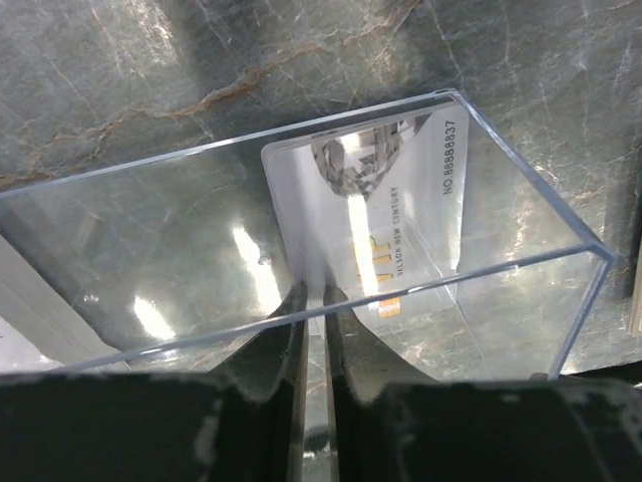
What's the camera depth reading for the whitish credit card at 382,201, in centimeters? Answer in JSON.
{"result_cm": 13.0}
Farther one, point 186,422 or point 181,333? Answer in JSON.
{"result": "point 181,333"}
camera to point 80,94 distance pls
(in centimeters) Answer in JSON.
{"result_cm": 10.3}
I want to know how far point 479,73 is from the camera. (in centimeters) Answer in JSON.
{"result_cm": 11.4}
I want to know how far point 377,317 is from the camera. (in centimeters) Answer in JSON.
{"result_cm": 17.8}
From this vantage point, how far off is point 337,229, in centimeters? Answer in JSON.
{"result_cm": 13.3}
